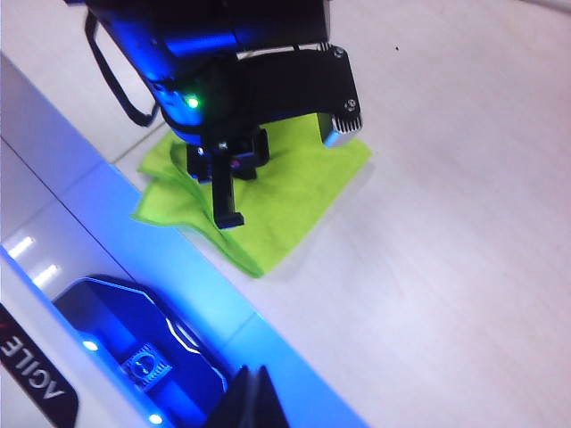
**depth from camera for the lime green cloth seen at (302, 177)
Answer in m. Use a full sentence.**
The lime green cloth seen at (302, 177) appears at a camera distance of 0.365 metres.

